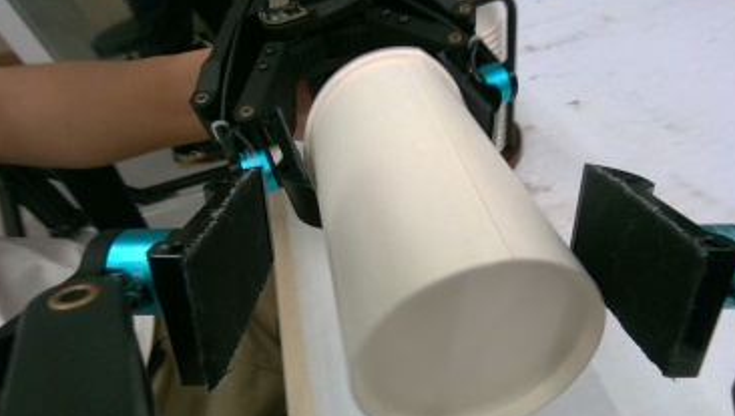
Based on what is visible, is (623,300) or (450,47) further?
(450,47)

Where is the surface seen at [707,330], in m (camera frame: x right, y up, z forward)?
(0.058, -0.021, 0.071)

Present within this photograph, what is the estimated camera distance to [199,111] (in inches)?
6.38

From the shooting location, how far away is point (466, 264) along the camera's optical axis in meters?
0.075

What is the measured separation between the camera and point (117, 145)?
341mm

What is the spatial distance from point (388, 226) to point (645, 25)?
0.488 metres

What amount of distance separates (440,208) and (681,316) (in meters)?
0.045

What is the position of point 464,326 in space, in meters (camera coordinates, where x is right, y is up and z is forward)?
(0.019, -0.023, 0.082)

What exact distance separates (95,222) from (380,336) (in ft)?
1.633

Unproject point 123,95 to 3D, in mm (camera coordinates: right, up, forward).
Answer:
(-172, 80, 317)

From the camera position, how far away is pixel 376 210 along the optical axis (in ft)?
0.298

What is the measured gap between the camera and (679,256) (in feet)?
0.233

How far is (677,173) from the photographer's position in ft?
0.914

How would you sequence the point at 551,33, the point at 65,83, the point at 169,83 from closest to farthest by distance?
the point at 169,83 → the point at 65,83 → the point at 551,33

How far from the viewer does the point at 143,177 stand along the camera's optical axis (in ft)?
5.470

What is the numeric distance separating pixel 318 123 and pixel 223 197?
50 mm

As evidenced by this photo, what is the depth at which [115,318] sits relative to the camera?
0.061 m

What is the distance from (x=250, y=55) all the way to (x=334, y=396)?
0.555 ft

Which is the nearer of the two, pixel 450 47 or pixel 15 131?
pixel 450 47

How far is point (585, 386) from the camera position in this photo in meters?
0.197

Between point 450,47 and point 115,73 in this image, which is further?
point 115,73

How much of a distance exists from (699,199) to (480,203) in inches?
9.96

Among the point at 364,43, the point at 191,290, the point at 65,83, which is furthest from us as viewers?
the point at 65,83
